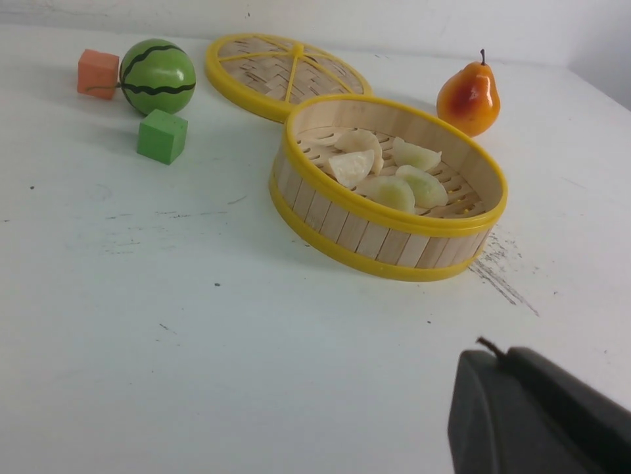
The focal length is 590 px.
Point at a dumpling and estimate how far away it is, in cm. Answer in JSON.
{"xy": [430, 193], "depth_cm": 57.1}
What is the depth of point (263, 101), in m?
0.680
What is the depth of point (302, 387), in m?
0.407
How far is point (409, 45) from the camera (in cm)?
97.4
